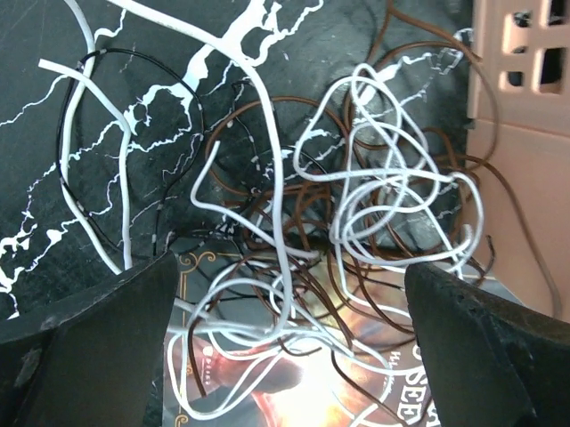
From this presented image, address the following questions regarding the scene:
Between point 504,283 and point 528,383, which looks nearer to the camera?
point 528,383

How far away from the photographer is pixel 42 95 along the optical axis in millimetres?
168

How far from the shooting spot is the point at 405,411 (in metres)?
0.218

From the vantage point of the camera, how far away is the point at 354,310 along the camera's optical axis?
195mm

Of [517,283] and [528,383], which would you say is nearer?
[528,383]

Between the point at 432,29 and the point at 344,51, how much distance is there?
0.038m

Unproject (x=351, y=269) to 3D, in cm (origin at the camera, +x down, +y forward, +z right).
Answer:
(2.8, 19.0, 3.3)

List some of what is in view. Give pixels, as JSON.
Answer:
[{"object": "thin black cable", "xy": [63, 181]}, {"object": "dark reddish-brown cable", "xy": [237, 191]}, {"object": "white cable", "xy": [276, 151]}]

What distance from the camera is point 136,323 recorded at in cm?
11.2

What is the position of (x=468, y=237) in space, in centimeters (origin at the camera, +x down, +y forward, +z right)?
(1.1, 17.1, 8.3)

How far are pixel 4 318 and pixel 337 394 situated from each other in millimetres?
184

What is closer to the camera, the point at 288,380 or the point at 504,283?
the point at 504,283

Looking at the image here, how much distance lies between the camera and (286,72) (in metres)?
0.167

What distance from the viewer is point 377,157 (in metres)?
0.180

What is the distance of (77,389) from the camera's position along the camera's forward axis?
82mm

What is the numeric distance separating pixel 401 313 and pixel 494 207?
2.87 inches

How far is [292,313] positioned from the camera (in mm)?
197

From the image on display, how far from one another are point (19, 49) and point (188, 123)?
0.074 meters
